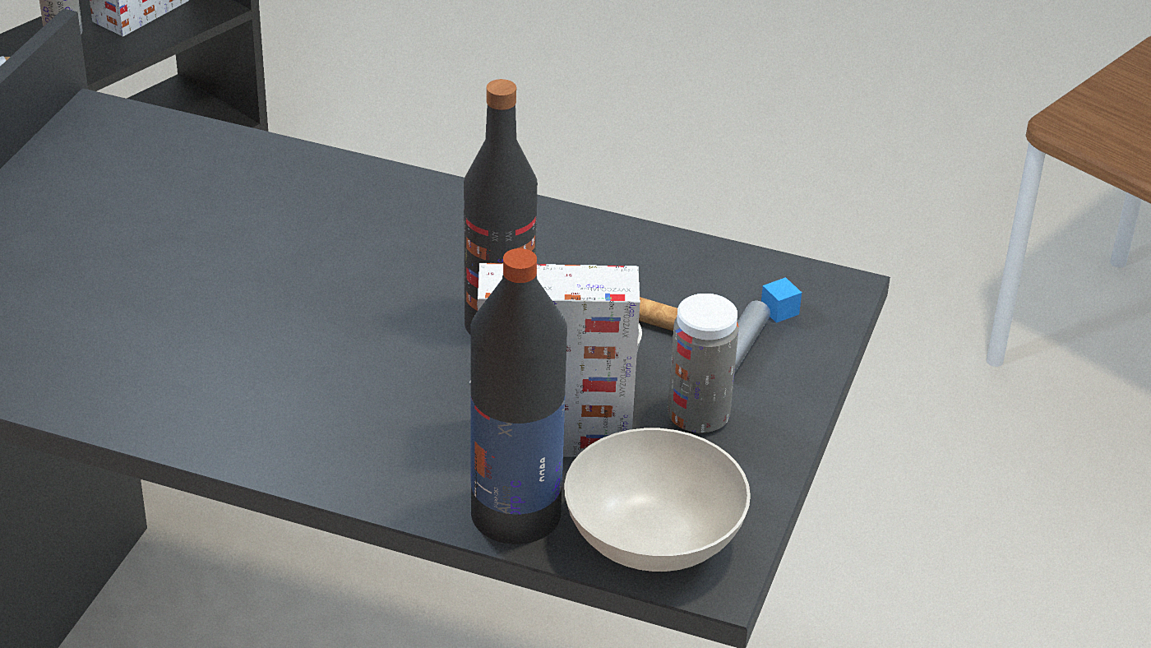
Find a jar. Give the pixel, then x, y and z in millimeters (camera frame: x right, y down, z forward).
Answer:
(703, 363), at (127, 39, 2110)

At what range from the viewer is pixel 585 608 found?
3038 mm

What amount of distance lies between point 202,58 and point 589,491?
4.780 ft

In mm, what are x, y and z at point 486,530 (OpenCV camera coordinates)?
(-86, 199, 2046)

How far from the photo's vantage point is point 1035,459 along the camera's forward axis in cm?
331.4

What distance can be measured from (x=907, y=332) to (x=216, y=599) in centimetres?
124.5

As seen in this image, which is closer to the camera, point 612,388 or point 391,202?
point 612,388

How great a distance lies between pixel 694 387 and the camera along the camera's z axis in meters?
2.13

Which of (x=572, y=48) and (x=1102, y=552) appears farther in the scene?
(x=572, y=48)

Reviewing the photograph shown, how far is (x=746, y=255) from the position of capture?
2415mm

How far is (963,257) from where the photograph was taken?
12.197 ft

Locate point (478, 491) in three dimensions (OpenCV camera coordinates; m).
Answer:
(-0.093, 0.159, 2.025)

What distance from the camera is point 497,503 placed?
2014mm

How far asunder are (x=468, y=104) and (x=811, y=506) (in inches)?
48.21

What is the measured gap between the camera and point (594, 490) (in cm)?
207.1

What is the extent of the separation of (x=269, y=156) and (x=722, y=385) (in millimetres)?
704

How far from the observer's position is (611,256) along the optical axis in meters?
2.41

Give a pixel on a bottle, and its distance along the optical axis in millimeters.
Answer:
[496,194], 2158 millimeters

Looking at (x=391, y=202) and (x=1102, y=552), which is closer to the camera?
(x=391, y=202)
